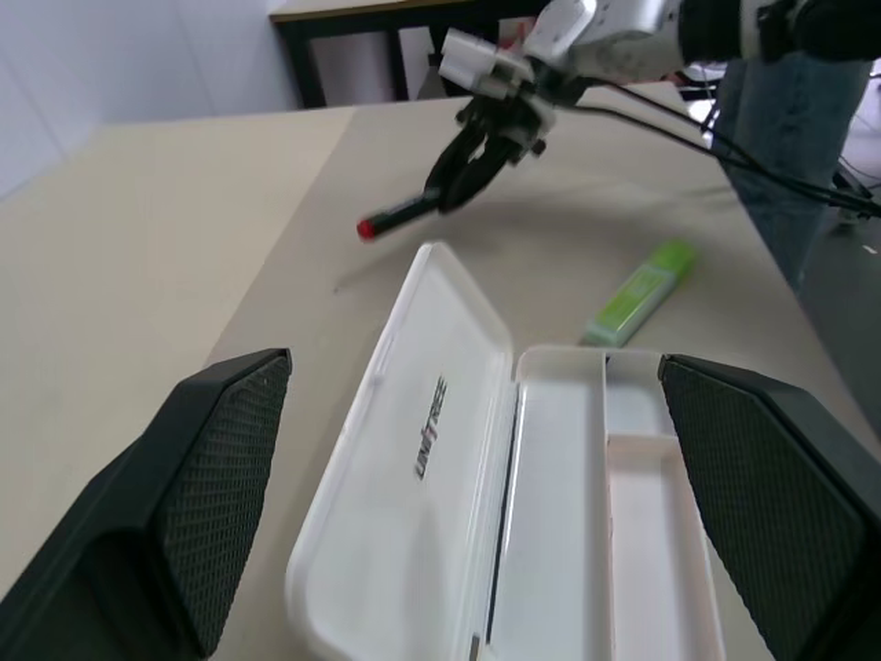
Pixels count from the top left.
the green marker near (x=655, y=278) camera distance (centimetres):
34.8
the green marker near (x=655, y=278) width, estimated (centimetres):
2.3
